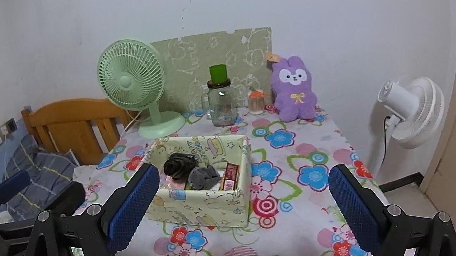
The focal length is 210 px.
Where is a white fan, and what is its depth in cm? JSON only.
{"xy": [417, 106], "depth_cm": 55.5}
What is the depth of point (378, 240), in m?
0.05
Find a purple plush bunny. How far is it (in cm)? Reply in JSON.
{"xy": [296, 100], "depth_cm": 61.1}
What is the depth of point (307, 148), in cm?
49.1
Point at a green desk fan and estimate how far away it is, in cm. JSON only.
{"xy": [130, 67], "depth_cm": 47.7}
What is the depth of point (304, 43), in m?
0.68
